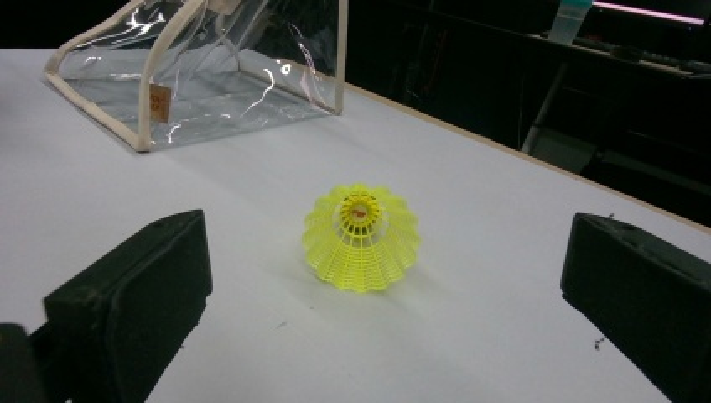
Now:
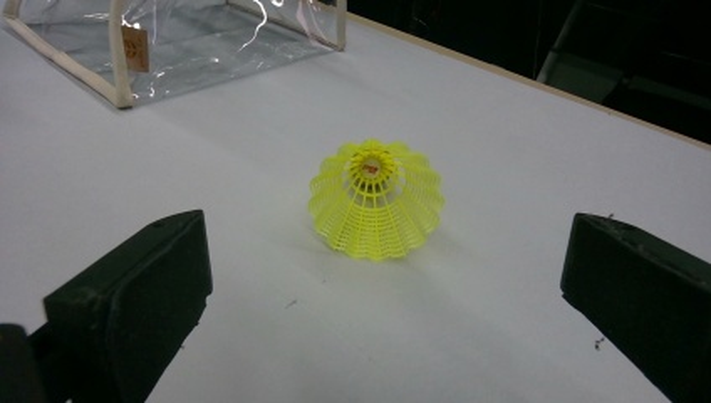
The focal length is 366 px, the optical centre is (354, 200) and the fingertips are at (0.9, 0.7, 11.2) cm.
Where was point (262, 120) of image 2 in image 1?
[264, 168]
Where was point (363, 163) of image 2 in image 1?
[352, 208]
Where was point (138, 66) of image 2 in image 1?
[159, 117]
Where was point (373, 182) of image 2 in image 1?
[360, 225]
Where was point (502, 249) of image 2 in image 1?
[476, 288]
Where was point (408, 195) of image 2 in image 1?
[390, 236]
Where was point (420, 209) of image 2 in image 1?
[400, 248]
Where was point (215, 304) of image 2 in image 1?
[211, 322]
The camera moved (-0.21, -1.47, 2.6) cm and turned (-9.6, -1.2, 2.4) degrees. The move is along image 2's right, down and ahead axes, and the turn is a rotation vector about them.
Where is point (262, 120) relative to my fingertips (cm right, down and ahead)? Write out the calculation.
In image 1: (264, 168)
Lens distortion: small
With the camera's turn undone = (264, 168) rotated by (9.6, 1.2, -2.4) degrees = (267, 109)
Disparity in y = 109 − 120 = -11 px
Pixels from centre = 109 − 200 = -91 px
Depth = (focal length × move down − pixels from centre × move ahead) ÷ disparity = (366 × (-1.47) − (-91) × 2.6) ÷ (-11) = (-538.02 − (-236.6)) ÷ (-11) = -301.42 ÷ (-11) = 27.4 cm
Right of the camera = (x − centre x) × depth ÷ focal length = (262 − 354) × 27.4 ÷ 366 = -6.9 cm
Down from the camera = (y − centre y) × depth ÷ focal length = (120 − 200) × 27.4 ÷ 366 = -6.0 cm
From the fingertips = (right, down, depth) − fingertips = (-6.9, -6.0, 27.4) − (0.9, 0.7, 11.2) = (-7.8, -6.7, 16.2) cm
Between the fingers? no
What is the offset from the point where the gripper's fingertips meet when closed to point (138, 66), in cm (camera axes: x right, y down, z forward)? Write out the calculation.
In image 1: (159, 117)
Lens distortion: small
With the camera's turn undone = (159, 117) rotated by (9.6, 1.2, -2.4) degrees = (154, 59)
Disparity in x = 154 − 138 = 16 px
Pixels from centre = 154 − 354 = -200 px
Depth = (focal length × move right − pixels from centre × move ahead) ÷ disparity = (366 × (-0.21) − (-200) × 2.6) ÷ 16 = (-76.86 − (-520)) ÷ 16 = 443.14 ÷ 16 = 27.7 cm
Right of the camera ≈ -16.6 cm
Down from the camera ≈ -10.3 cm
From the fingertips = (right, down, depth) − fingertips = (-16.6, -10.3, 27.7) − (0.9, 0.7, 11.2) = (-17.5, -11.0, 16.5) cm
Between the fingers? no
